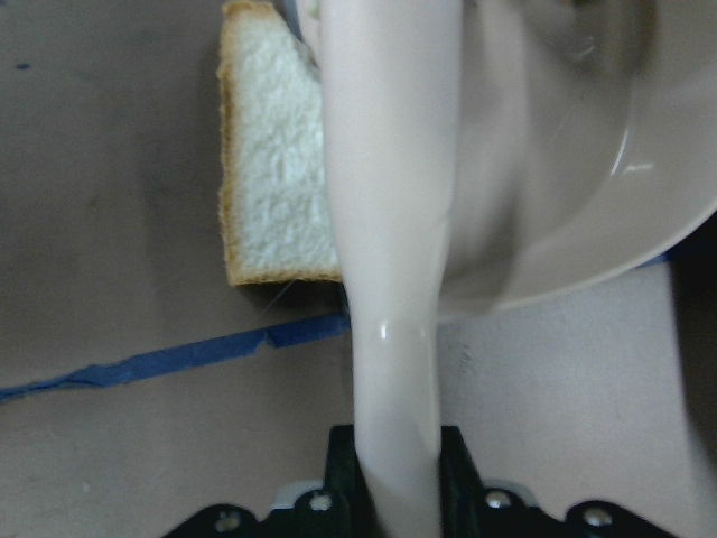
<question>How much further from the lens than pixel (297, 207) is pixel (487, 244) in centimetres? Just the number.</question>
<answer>3.6</answer>
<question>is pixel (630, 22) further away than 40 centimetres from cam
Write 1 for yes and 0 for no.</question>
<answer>0</answer>
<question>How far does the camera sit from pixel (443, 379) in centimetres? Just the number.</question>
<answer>23.9</answer>
